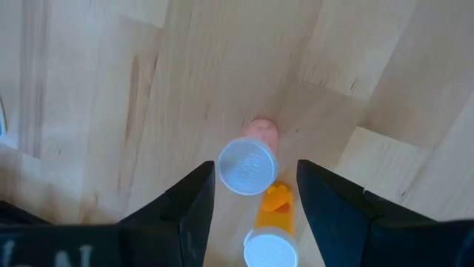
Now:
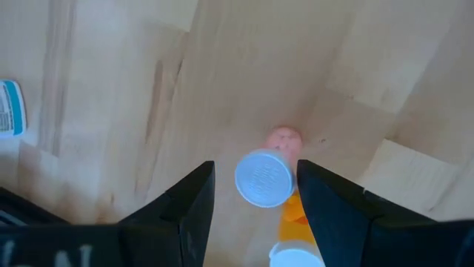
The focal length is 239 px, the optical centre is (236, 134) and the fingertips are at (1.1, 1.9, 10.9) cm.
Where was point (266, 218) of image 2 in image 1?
[247, 205]
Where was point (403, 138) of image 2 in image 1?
[375, 125]
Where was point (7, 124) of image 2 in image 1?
out of view
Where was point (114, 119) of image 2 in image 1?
[94, 118]
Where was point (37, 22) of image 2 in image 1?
[10, 22]
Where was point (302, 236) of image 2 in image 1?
[279, 224]
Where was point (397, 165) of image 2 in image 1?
[370, 152]
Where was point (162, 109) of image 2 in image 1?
[140, 105]
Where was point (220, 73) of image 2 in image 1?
[195, 68]
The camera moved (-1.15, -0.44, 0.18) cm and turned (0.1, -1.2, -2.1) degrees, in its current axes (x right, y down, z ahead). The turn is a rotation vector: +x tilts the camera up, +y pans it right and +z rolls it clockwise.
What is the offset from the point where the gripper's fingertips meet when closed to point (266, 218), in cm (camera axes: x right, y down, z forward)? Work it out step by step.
Same point in image 1: (247, 205)
Lens distortion: small
Corrected for the turn = (247, 205) rotated by (-0.1, 1.2, 2.1) degrees = (249, 206)
Shift in x = 249 - 266 = -17 px
Pixels from centre = 249 - 236 = 13 px
Depth = (focal length * move right - pixels from centre * move ahead) / shift = (239 * (-1.15) - 13 * 0.18) / (-17) = (-274.85 - 2.34) / (-17) = -277.19 / (-17) = 16.3 cm
Right of the camera = (x - centre x) * depth / focal length = (266 - 236) * 16.3 / 239 = 2.0 cm
Down from the camera = (y - centre y) * depth / focal length = (218 - 134) * 16.3 / 239 = 5.7 cm
Offset = (right, down, depth) - fingertips = (2.0, 5.7, 16.3) - (1.1, 1.9, 10.9) = (0.9, 3.8, 5.4) cm
If I closed now, would that point be between the fingertips? no
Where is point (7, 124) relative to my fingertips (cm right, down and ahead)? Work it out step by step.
Same point in image 1: out of view, so can't triangulate
Depth by eye: about 20.2 cm
Right of the camera: about -19.6 cm
Down from the camera: about -0.8 cm
Offset = (right, down, depth) - fingertips = (-19.6, -0.8, 20.2) - (1.1, 1.9, 10.9) = (-20.7, -2.7, 9.3) cm
If I closed now, would that point be between the fingertips? no
